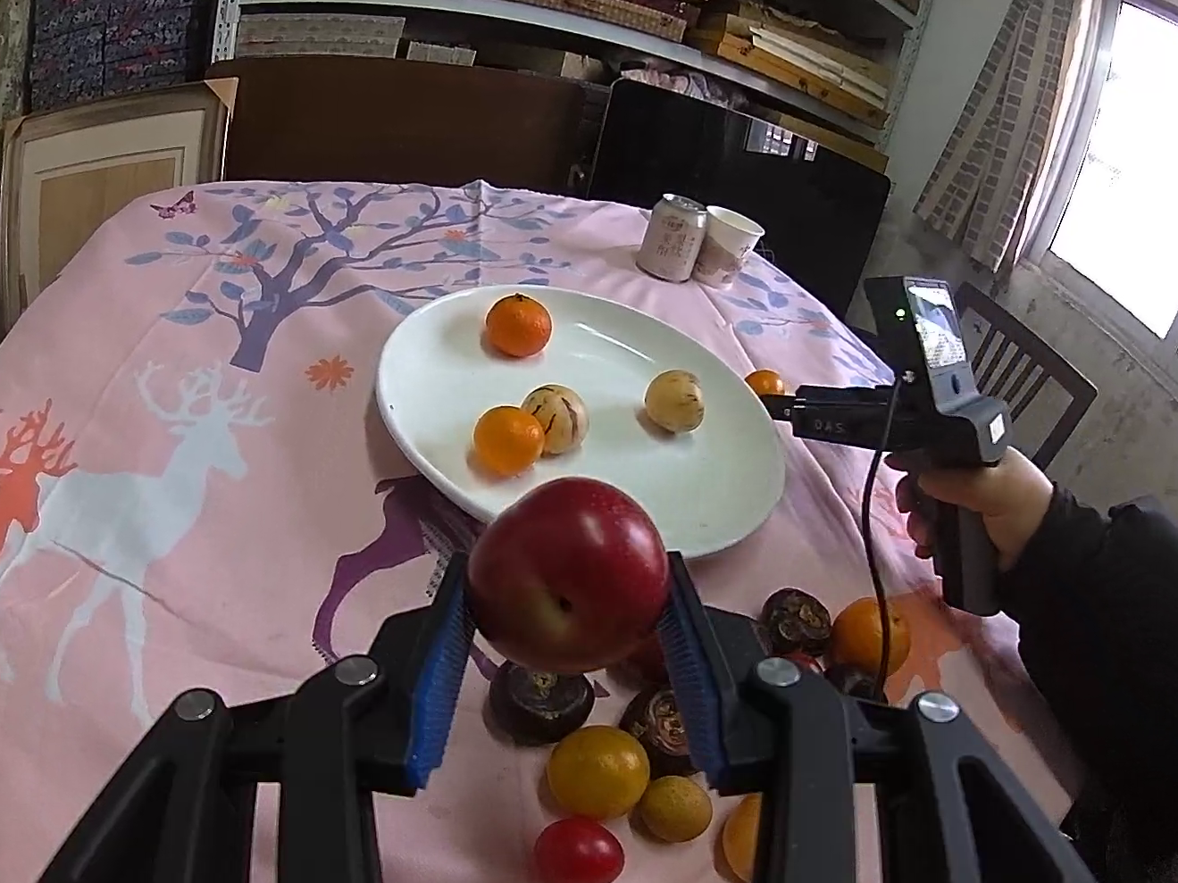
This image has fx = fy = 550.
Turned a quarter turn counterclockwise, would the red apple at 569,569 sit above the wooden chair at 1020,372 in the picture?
No
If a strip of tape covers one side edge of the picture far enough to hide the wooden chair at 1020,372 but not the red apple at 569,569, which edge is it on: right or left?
Right
